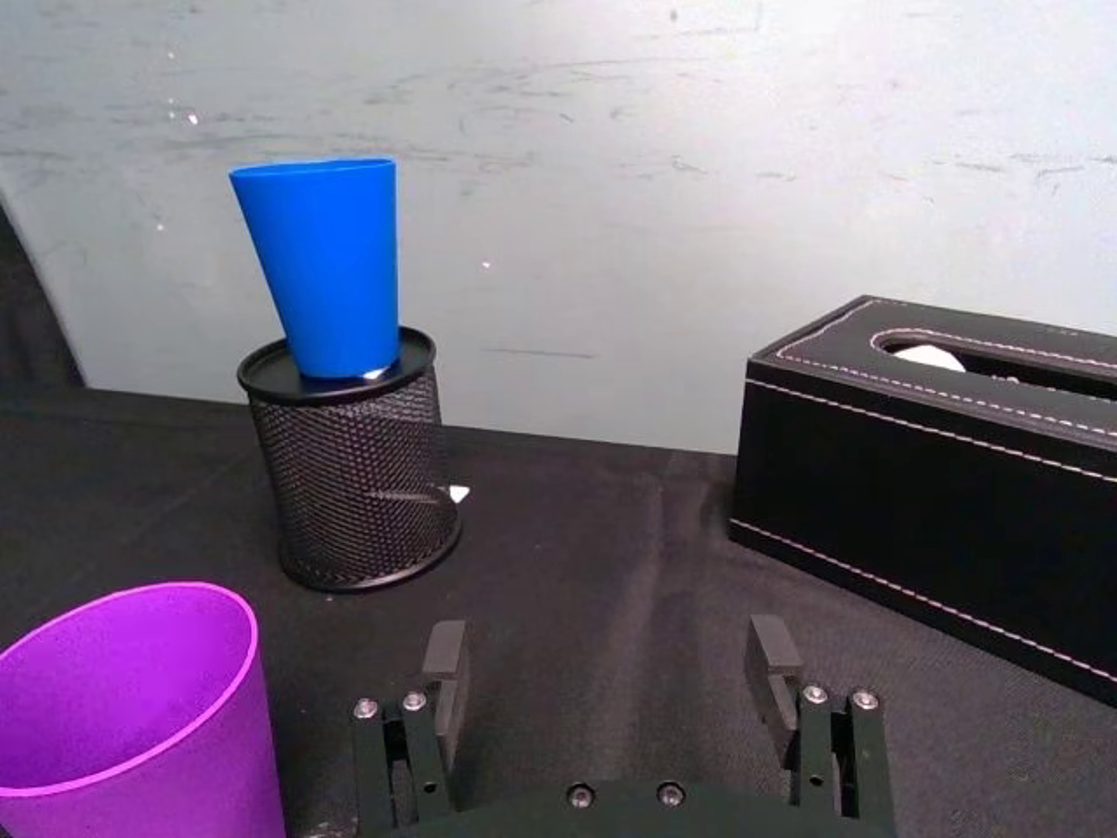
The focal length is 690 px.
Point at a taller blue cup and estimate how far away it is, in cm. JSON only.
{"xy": [320, 217], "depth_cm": 25.1}
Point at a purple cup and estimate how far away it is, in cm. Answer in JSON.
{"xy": [137, 728], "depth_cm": 19.9}
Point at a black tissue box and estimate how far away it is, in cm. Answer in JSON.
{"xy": [945, 493], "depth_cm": 25.8}
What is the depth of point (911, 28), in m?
0.508
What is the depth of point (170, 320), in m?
0.862
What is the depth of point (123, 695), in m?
0.193
